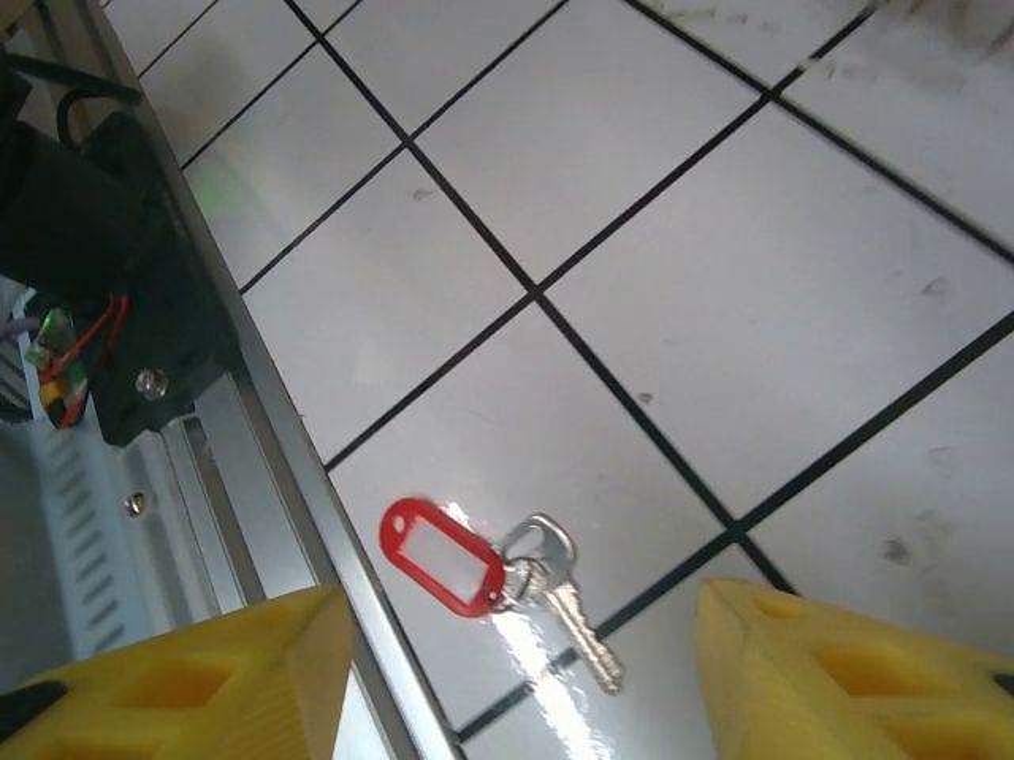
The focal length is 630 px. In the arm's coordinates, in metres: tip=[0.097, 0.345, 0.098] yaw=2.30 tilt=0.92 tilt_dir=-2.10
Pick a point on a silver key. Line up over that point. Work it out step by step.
Silver key: at (574, 623)
Going straight down, the gripper lands at: (642, 629)
Offset right in the picture: about -0.019 m
Offset up in the picture: about 0.002 m
Picture right, in the arm's axes = (cos(yaw), sin(yaw)) = (cos(2.30), sin(2.30)) = (-0.666, 0.746)
Picture up, in the arm's axes = (-sin(yaw), cos(yaw)) = (-0.746, -0.666)
Move = offset right * picture right + offset up * picture up = -0.019 * (-0.666, 0.746) + 0.002 * (-0.746, -0.666) = (0.011, -0.016) m
New position = tip + move = (0.097, 0.345) + (0.011, -0.016) = (0.108, 0.329) m
Length of the move = sqrt(0.011^2 + (-0.016)^2) = 0.019 m
Lined up already (within 0.02 m)? 0.019 < 0.02, so yes
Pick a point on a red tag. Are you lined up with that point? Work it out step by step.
Red tag: at (442, 556)
Going straight down, the gripper lands at: (642, 629)
Offset right in the picture: about -0.061 m
Offset up in the picture: about 0.023 m
Picture right, in the arm's axes = (cos(yaw), sin(yaw)) = (cos(2.30), sin(2.30)) = (-0.666, 0.746)
Picture up, in the arm's axes = (-sin(yaw), cos(yaw)) = (-0.746, -0.666)
Move = offset right * picture right + offset up * picture up = -0.061 * (-0.666, 0.746) + 0.023 * (-0.746, -0.666) = (0.023, -0.061) m
New position = tip + move = (0.097, 0.345) + (0.023, -0.061) = (0.120, 0.284) m
Length of the move = sqrt(0.023^2 + (-0.061)^2) = 0.065 m
Lined up (within 0.02 m)? 0.065 >= 0.02, so no
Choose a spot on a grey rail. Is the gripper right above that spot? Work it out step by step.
Grey rail: at (254, 491)
Going straight down, the gripper lands at: (642, 629)
Offset right in the picture: about -0.140 m
Offset up in the picture: about 0.052 m
Picture right, in the arm's axes = (cos(yaw), sin(yaw)) = (cos(2.30), sin(2.30)) = (-0.666, 0.746)
Picture up, in the arm's axes = (-sin(yaw), cos(yaw)) = (-0.746, -0.666)
Move = offset right * picture right + offset up * picture up = -0.140 * (-0.666, 0.746) + 0.052 * (-0.746, -0.666) = (0.054, -0.139) m
New position = tip + move = (0.097, 0.345) + (0.054, -0.139) = (0.151, 0.206) m
Length of the move = sqrt(0.054^2 + (-0.139)^2) = 0.149 m
Lined up (within 0.02 m)? 0.149 >= 0.02, so no
